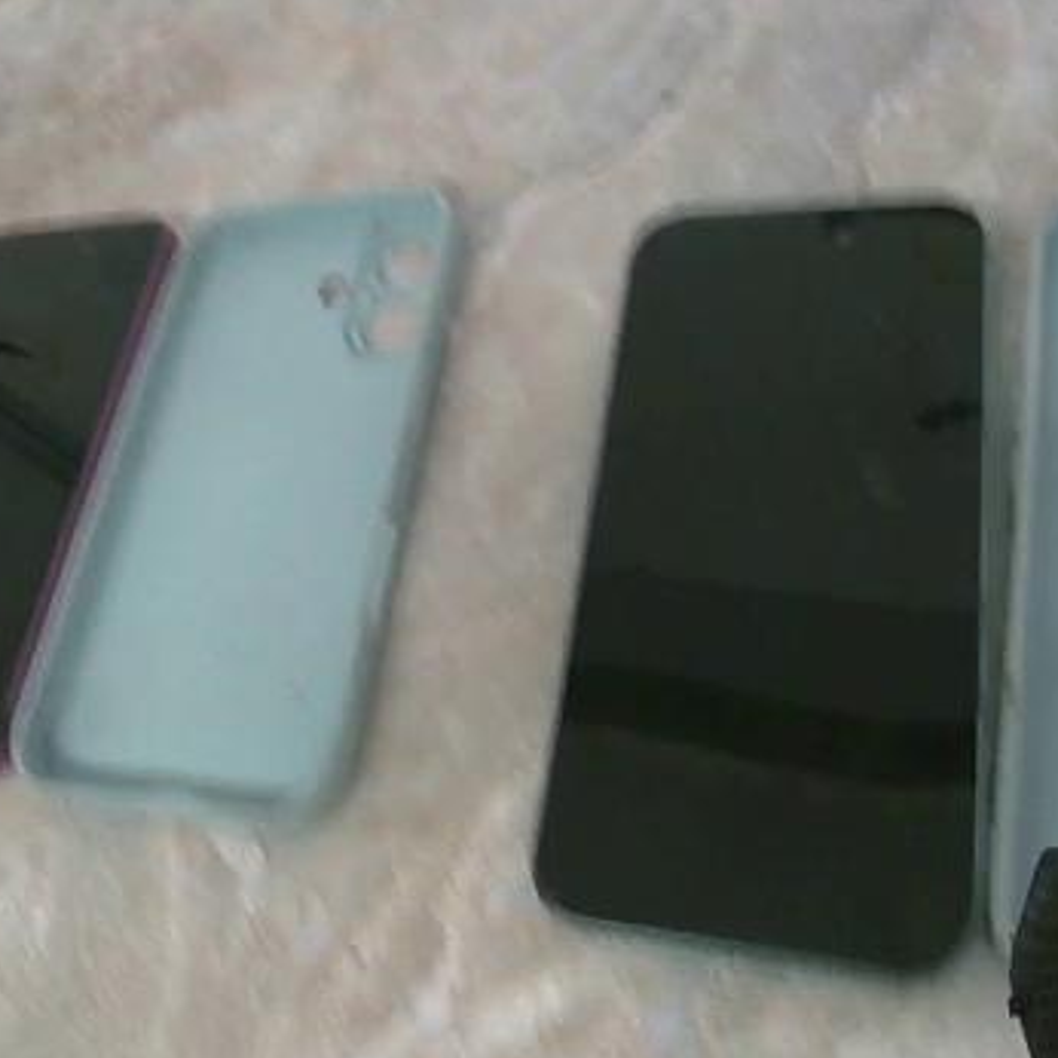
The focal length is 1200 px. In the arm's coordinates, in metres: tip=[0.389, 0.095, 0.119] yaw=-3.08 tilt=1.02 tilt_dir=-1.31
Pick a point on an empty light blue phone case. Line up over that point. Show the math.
Empty light blue phone case: at (243, 515)
Going straight down, the gripper lands at: (698, 1053)
Offset right in the picture ≈ -0.089 m
Offset up in the picture ≈ 0.111 m
Picture right, in the arm's axes = (cos(yaw), sin(yaw)) = (cos(-3.08), sin(-3.08)) = (-0.998, -0.062)
Picture up, in the arm's axes = (-sin(yaw), cos(yaw)) = (0.062, -0.998)
Move = offset right × picture right + offset up × picture up = -0.089 × (-0.998, -0.062) + 0.111 × (0.062, -0.998) = (0.096, -0.105) m
Goal = tip + move = (0.389, 0.095) + (0.096, -0.105) = (0.485, -0.010) m
Distance to move = √(0.096² + (-0.105)²) = 0.142 m
Lined up already (within 0.02 m)? 0.142 ≥ 0.02, so no
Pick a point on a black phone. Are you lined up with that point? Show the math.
Black phone: at (778, 576)
Going straight down, the gripper lands at: (698, 1053)
Offset right in the picture ≈ 0.023 m
Offset up in the picture ≈ 0.076 m
Picture right, in the arm's axes = (cos(yaw), sin(yaw)) = (cos(-3.08), sin(-3.08)) = (-0.998, -0.062)
Picture up, in the arm's axes = (-sin(yaw), cos(yaw)) = (0.062, -0.998)
Move = offset right × picture right + offset up × picture up = 0.023 × (-0.998, -0.062) + 0.076 × (0.062, -0.998) = (-0.018, -0.077) m
Goal = tip + move = (0.389, 0.095) + (-0.018, -0.077) = (0.371, 0.018) m
Distance to move = √((-0.018)² + (-0.077)²) = 0.079 m
Lined up (within 0.02 m)? 0.079 ≥ 0.02, so no
